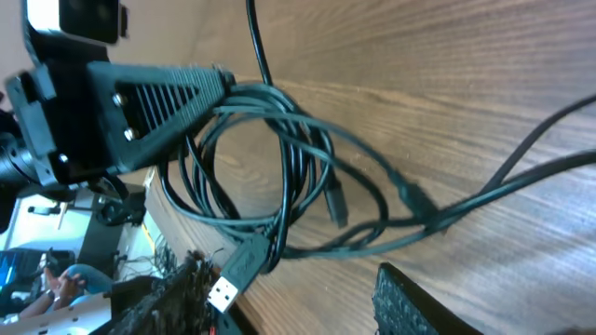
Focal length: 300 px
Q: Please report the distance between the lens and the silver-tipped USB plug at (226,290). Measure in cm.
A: 15.7
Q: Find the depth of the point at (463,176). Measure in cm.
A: 27.6
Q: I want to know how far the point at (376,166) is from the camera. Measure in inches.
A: 13.6
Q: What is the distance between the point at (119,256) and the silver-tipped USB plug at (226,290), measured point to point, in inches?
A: 160.7
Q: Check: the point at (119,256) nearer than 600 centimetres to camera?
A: Yes.
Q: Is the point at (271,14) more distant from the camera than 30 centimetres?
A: Yes.
